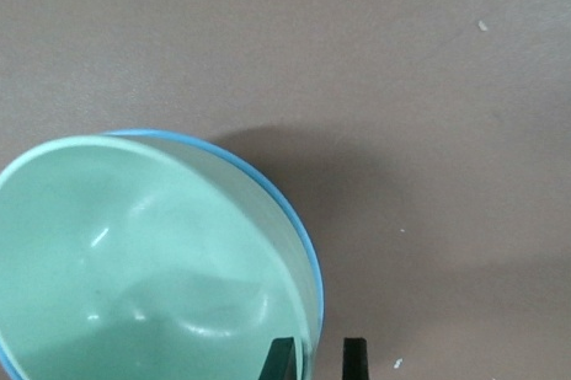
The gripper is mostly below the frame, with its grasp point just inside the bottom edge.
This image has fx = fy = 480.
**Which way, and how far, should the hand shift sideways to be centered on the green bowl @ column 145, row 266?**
About 0.079 metres to the left.

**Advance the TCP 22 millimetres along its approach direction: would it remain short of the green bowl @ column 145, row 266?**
yes

